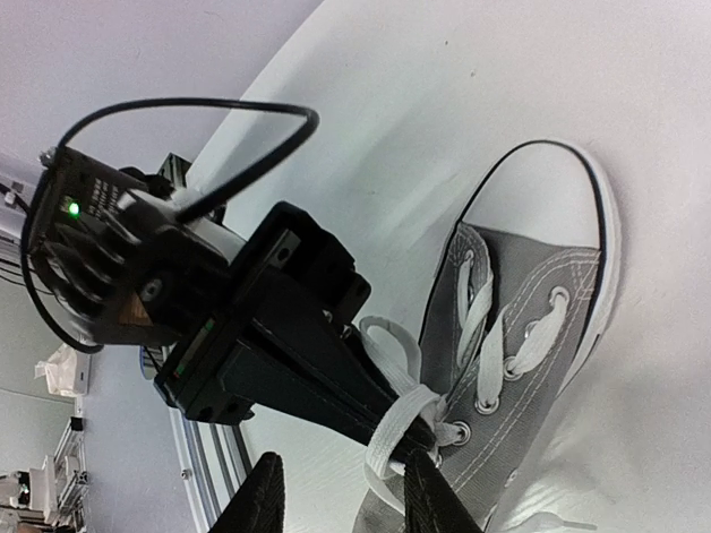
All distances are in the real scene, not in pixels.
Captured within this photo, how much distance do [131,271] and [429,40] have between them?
318 millimetres

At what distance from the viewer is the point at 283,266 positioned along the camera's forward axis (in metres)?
0.165

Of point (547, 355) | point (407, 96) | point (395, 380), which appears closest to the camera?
point (547, 355)

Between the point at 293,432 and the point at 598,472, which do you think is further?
the point at 293,432

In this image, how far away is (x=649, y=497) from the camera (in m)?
0.119

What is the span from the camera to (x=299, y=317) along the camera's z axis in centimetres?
13.8

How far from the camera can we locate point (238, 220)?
1.337ft

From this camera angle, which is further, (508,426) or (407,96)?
(407,96)

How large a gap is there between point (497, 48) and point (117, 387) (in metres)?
0.650

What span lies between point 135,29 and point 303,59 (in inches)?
9.64

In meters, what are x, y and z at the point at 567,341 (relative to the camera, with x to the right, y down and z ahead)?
(0.079, 0.028, 0.129)

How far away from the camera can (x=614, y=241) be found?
0.446 ft

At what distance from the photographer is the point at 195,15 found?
0.425 metres

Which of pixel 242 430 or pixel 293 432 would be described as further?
pixel 242 430

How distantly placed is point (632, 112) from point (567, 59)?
0.063m

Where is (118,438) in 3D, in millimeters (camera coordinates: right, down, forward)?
(-352, 257, 468)

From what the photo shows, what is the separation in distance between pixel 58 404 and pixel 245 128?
1.712 metres

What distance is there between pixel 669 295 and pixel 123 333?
21.4 centimetres

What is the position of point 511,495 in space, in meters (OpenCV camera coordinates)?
(0.079, 0.114, 0.162)

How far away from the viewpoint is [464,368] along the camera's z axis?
15.0cm

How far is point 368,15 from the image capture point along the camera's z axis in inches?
14.75

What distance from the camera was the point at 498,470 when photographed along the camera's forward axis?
0.130 meters

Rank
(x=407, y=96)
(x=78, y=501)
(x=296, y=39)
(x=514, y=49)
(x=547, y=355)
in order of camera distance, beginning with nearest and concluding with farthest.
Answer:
(x=547, y=355)
(x=514, y=49)
(x=407, y=96)
(x=296, y=39)
(x=78, y=501)
